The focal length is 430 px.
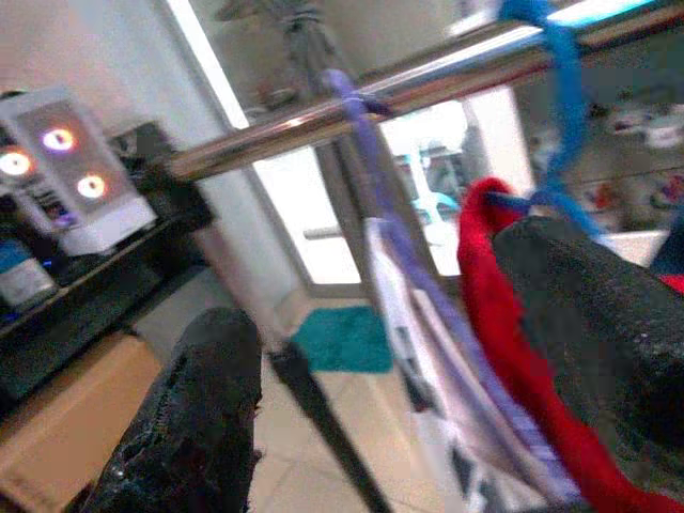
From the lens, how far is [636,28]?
12.6 centimetres

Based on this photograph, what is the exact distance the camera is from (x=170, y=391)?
70 mm

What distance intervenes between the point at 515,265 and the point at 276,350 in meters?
0.29

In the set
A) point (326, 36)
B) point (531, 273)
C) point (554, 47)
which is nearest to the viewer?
point (531, 273)

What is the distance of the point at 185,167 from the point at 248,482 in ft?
0.73

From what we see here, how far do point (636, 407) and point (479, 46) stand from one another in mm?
128

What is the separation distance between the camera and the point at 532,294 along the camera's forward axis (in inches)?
3.54

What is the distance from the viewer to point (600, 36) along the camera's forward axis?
0.427ft

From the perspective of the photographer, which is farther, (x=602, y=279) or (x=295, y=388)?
(x=295, y=388)

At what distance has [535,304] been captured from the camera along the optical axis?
89 millimetres

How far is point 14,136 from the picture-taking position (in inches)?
41.14

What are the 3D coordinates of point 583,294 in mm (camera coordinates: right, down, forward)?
(39, 7, 71)

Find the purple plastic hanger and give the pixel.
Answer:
(368, 160)

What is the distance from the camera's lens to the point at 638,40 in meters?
0.13

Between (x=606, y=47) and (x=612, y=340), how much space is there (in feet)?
0.36

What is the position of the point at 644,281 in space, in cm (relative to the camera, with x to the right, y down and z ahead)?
(4.6, 0.4, 6.7)

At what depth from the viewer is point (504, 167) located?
749 millimetres

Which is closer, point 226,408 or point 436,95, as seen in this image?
point 226,408
